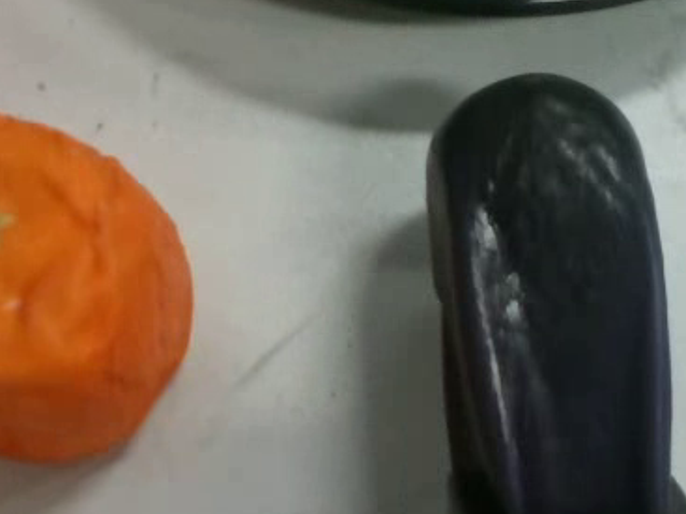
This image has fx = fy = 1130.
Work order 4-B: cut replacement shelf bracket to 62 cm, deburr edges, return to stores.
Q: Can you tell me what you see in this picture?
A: A wrinkled, round piece of produce is cut off by the left edge and a long, glossy, eggplant-like object is on the right, above a pale surface, with part of a dark rim at the top.
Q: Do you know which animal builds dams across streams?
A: The beaver
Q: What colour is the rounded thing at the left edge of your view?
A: It is orange.
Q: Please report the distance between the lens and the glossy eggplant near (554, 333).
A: 16.5 centimetres
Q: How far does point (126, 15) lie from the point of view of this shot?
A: 25.5 centimetres
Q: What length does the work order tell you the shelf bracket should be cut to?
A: 62 cm
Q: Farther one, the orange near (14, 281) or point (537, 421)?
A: The orange near (14, 281)
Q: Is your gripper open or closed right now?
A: Can't tell from this view
